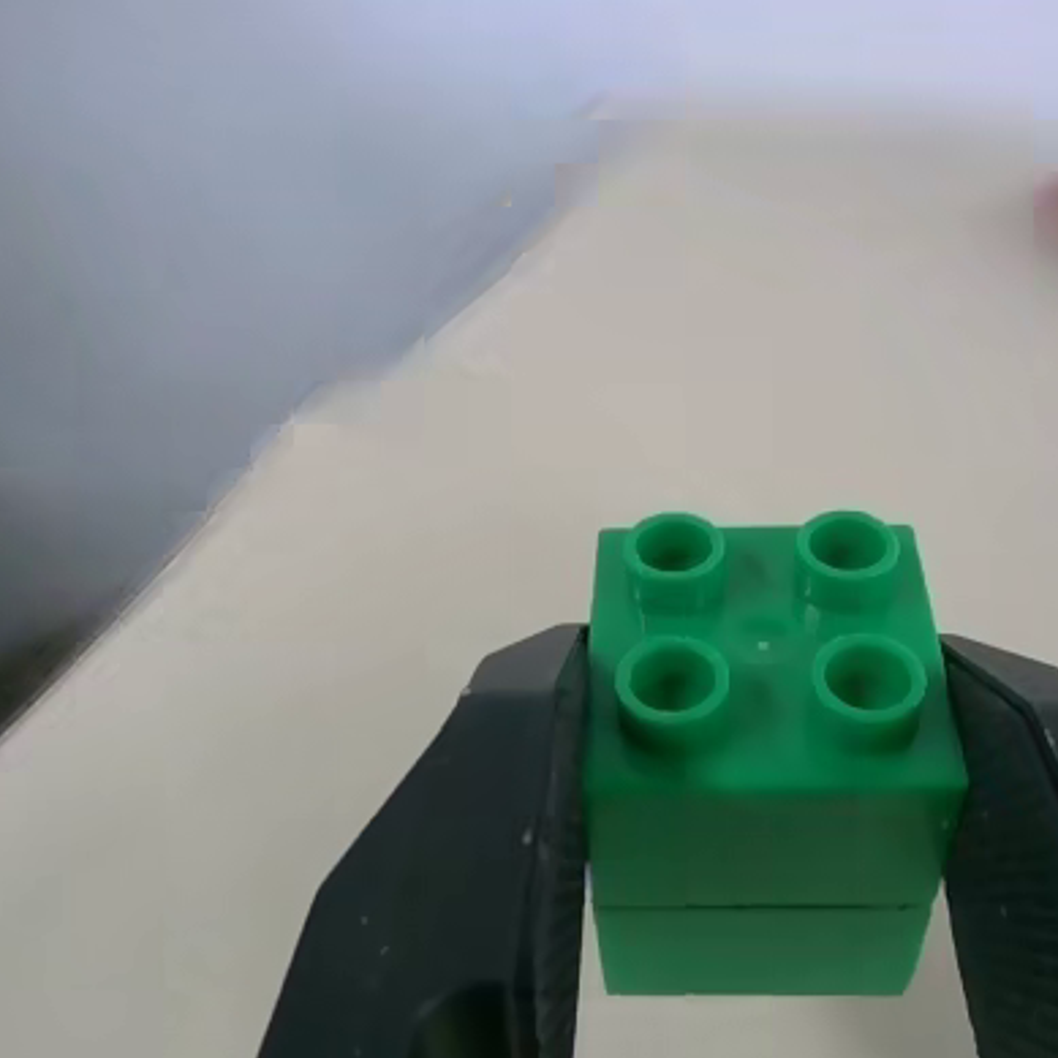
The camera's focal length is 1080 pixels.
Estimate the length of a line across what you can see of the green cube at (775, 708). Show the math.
Physical size ≈ 4.7 cm
Opposite edges: (775, 526), (775, 994)
Size in the image = 994 − 526 = 468 px
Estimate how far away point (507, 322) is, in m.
0.334
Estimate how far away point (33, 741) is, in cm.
17.9
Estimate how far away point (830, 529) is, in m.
0.102
